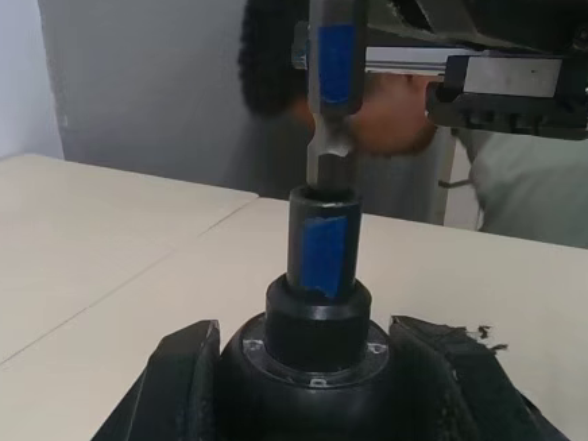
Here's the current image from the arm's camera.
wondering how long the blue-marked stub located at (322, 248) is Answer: 1.1 centimetres
